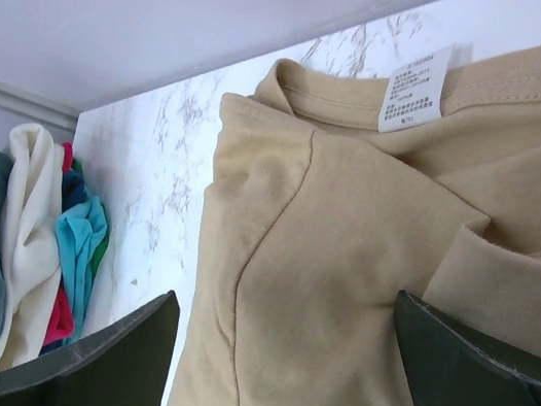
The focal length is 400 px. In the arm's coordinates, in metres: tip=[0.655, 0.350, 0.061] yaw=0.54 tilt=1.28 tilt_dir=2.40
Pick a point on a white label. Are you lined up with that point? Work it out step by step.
White label: pixel (412, 97)
Spot straight below the gripper: (301, 307)
Error right in the image ≈ 0.048 m
Error up in the image ≈ 0.078 m
Image right, in the arm's axes = (cos(yaw), sin(yaw)) = (cos(0.54), sin(0.54)) = (0.858, 0.514)
Image up, in the arm's axes = (-sin(yaw), cos(yaw)) = (-0.514, 0.858)
Move = error right × image right + error up × image up = 0.048 × (0.858, 0.514) + 0.078 × (-0.514, 0.858) = (0.001, 0.092) m
Goal = tip + move = (0.655, 0.350) + (0.001, 0.092) = (0.656, 0.442) m
Length of the move = √(0.001² + 0.092²) = 0.092 m
Lined up (within 0.02 m)? 0.092 ≥ 0.02, so no
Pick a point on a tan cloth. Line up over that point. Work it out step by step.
Tan cloth: pixel (483, 210)
Spot straight below the gripper: (301, 307)
Error right in the image ≈ 0.066 m
Error up in the image ≈ 0.025 m
Image right, in the arm's axes = (cos(yaw), sin(yaw)) = (cos(0.54), sin(0.54)) = (0.858, 0.514)
Image up, in the arm's axes = (-sin(yaw), cos(yaw)) = (-0.514, 0.858)
Move = error right × image right + error up × image up = 0.066 × (0.858, 0.514) + 0.025 × (-0.514, 0.858) = (0.044, 0.055) m
Goal = tip + move = (0.655, 0.350) + (0.044, 0.055) = (0.699, 0.405) m
Length of the move = √(0.044² + 0.055²) = 0.070 m
Lined up before moving (within 0.02 m)? 0.070 ≥ 0.02, so no
